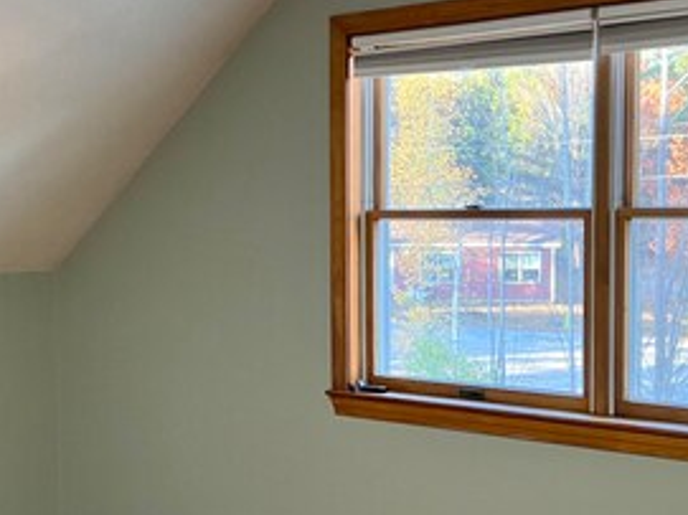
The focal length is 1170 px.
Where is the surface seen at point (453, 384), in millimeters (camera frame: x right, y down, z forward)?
(325, 380, 3500)

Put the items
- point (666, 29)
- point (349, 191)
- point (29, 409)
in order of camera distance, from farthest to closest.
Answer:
point (29, 409), point (349, 191), point (666, 29)

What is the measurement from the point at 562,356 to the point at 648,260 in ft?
1.23

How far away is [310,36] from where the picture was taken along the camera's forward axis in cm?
366

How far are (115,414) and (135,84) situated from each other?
127 centimetres

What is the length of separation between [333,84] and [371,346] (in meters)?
0.82

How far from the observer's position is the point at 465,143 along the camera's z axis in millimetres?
3446

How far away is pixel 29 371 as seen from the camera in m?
4.33

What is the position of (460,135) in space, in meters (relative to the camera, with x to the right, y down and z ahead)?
(0.34, -0.36, 3.46)

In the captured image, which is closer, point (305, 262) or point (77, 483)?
point (305, 262)

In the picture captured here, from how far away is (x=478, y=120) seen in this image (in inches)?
135

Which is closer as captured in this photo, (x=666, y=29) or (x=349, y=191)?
(x=666, y=29)

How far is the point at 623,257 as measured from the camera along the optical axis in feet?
10.3

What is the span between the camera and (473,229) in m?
3.44

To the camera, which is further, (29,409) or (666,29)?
(29,409)

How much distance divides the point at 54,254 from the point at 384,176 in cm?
141

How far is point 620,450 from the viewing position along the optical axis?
3122 millimetres

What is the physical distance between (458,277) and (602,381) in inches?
21.5

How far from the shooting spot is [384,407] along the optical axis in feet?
11.6

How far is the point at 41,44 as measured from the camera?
3.24 meters

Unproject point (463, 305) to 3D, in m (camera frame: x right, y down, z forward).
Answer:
(0.35, 0.14, 3.48)

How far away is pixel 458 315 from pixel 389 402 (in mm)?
332

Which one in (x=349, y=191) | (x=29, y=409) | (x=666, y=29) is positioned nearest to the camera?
(x=666, y=29)
